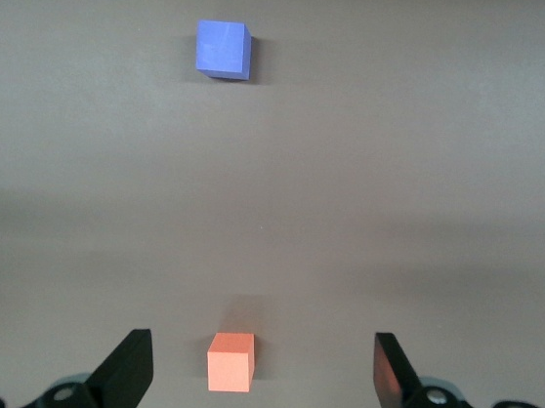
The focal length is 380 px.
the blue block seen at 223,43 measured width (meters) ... 0.070
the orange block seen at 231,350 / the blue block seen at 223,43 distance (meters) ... 0.421
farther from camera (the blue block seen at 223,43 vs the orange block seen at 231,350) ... orange block
